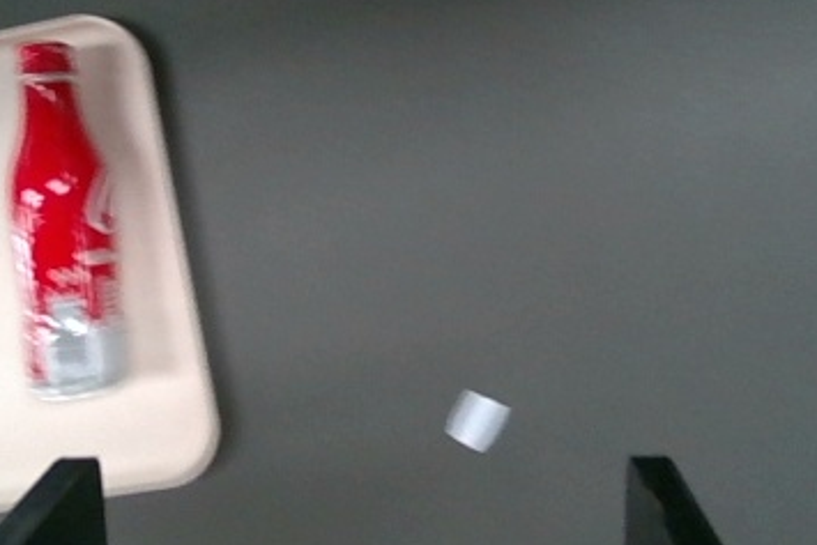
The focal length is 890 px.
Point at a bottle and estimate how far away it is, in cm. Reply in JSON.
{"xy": [63, 219], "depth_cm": 46.5}
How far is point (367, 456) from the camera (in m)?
0.492
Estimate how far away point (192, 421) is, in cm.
49.5
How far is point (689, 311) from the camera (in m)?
0.479
